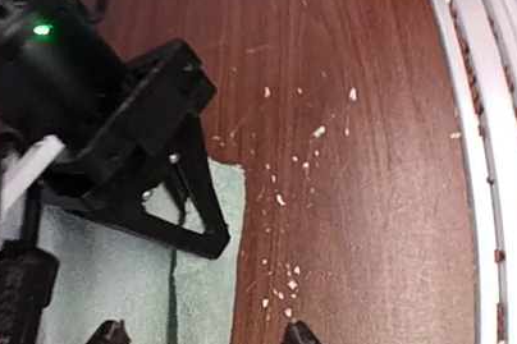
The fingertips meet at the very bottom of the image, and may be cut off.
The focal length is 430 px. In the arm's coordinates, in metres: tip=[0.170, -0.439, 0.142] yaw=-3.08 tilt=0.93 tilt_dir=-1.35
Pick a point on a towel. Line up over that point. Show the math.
Towel: pixel (174, 298)
Spot straight below the gripper: (252, 335)
Gap right in the image ≈ -0.041 m
Gap up in the image ≈ 0.021 m
Image right, in the arm's axes = (cos(yaw), sin(yaw)) = (cos(-3.08), sin(-3.08)) = (-0.998, -0.062)
Image up, in the arm's axes = (-sin(yaw), cos(yaw)) = (0.062, -0.998)
Move = gap right × image right + gap up × image up = -0.041 × (-0.998, -0.062) + 0.021 × (0.062, -0.998) = (0.042, -0.018) m
New position = tip + move = (0.170, -0.439) + (0.042, -0.018) = (0.212, -0.457) m
Length of the move = √(0.042² + (-0.018)²) = 0.046 m
Lined up before moving (within 0.02 m)? 0.046 ≥ 0.02, so no
